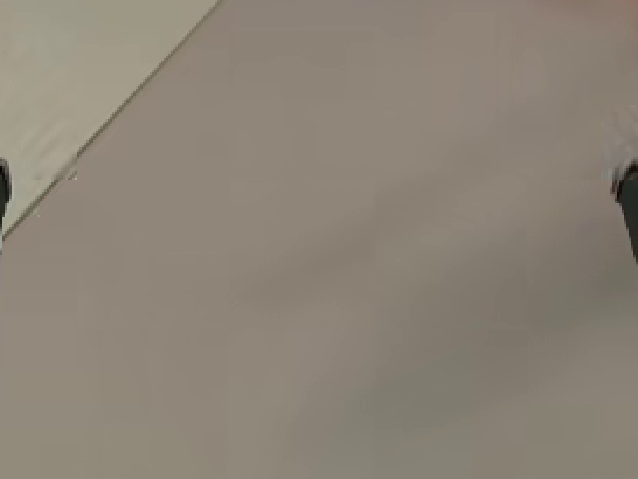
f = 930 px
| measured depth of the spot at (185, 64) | 584 millimeters |
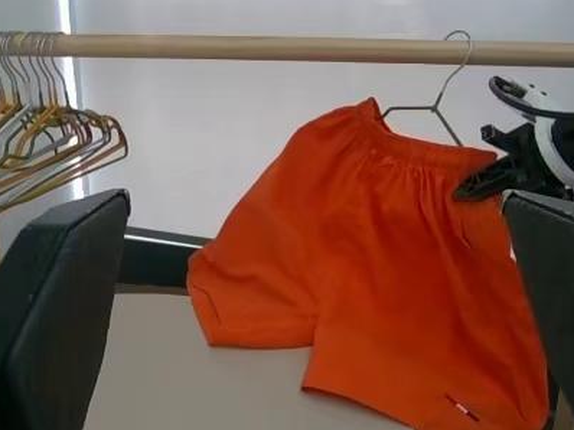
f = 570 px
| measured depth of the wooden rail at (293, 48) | 617 millimeters |
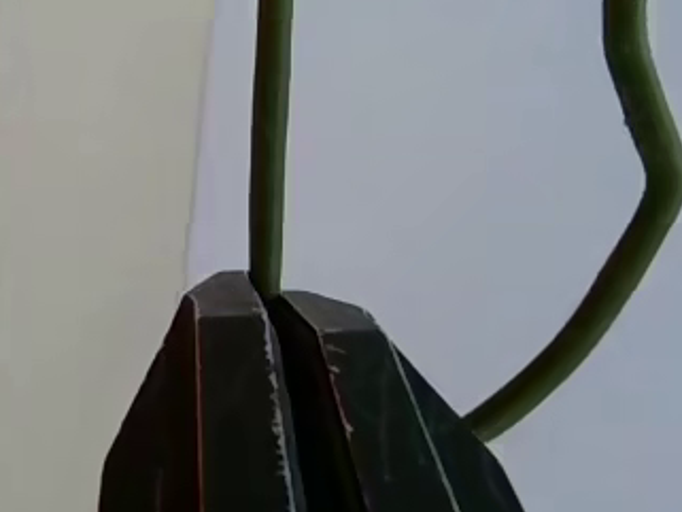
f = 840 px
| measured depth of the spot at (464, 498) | 64 millimeters |
